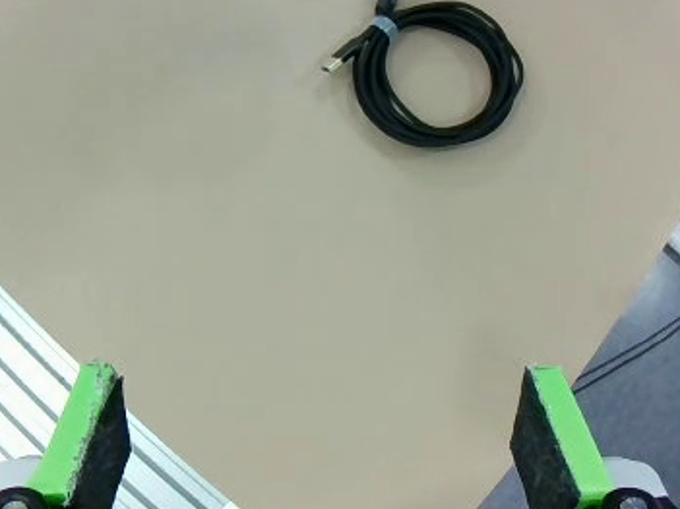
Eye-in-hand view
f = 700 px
How far into the scene is the spot at (229, 208), counting from the camera?
about 48.5 cm

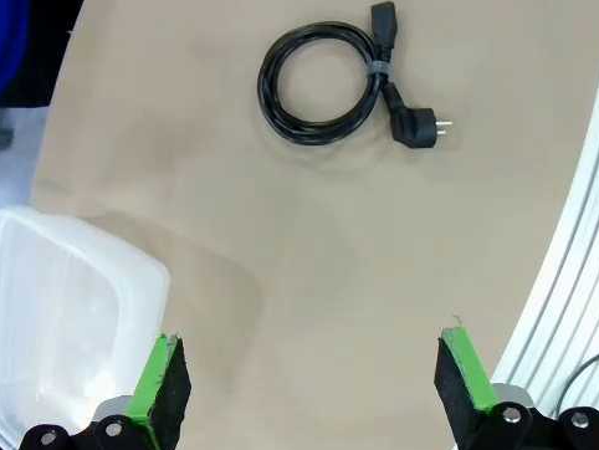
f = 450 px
How far into the scene is the spot at (193, 194), counting from the camera?
about 47.0 cm

